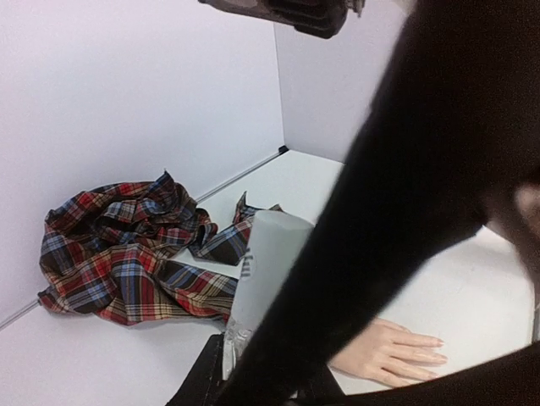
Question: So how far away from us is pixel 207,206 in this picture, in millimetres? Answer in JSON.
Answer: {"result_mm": 651}

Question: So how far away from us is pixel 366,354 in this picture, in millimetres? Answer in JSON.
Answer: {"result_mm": 289}

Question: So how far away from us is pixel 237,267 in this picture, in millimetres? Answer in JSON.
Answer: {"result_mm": 478}

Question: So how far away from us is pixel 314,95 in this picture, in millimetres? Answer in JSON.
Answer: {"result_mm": 763}

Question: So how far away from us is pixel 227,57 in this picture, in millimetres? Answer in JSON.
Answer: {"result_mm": 646}

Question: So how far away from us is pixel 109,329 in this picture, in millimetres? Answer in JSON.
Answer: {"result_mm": 374}

